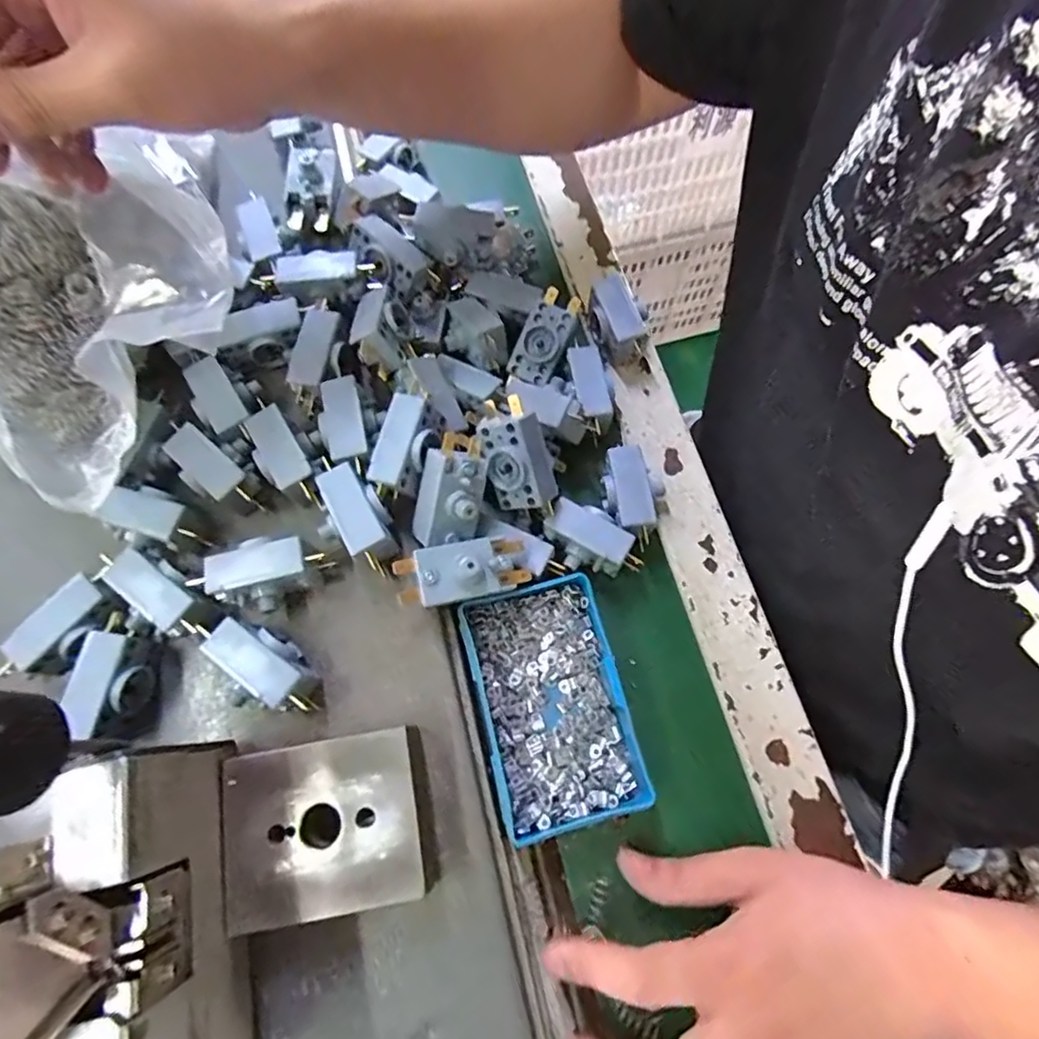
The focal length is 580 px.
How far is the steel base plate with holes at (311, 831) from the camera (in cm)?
25.2
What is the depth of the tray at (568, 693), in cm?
29.4
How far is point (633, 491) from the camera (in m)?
0.314
